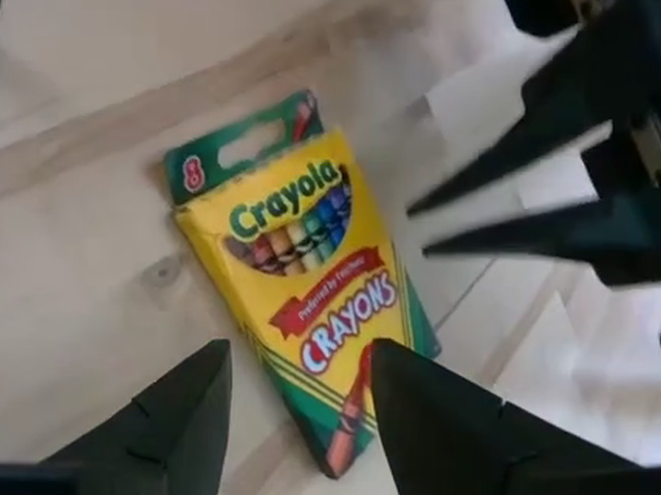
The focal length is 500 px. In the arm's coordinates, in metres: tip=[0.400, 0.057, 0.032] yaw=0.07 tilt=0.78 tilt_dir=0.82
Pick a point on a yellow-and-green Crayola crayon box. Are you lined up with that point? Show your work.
Yellow-and-green Crayola crayon box: at (277, 215)
Spot straight below the gripper: (203, 353)
Gap right in the picture ≈ 0.020 m
Gap up in the picture ≈ 0.043 m
Picture right, in the arm's axes = (cos(yaw), sin(yaw)) = (cos(0.07), sin(0.07)) = (0.998, 0.070)
Picture up, in the arm's axes = (-sin(yaw), cos(yaw)) = (-0.070, 0.998)
Move = gap right × picture right + gap up × picture up = 0.020 × (0.998, 0.070) + 0.043 × (-0.070, 0.998) = (0.017, 0.044) m
Target = tip + move = (0.400, 0.057) + (0.017, 0.044) = (0.417, 0.101) m
Distance to move = √(0.017² + 0.044²) = 0.047 m
Lined up (within 0.02 m)? 0.047 ≥ 0.02, so no
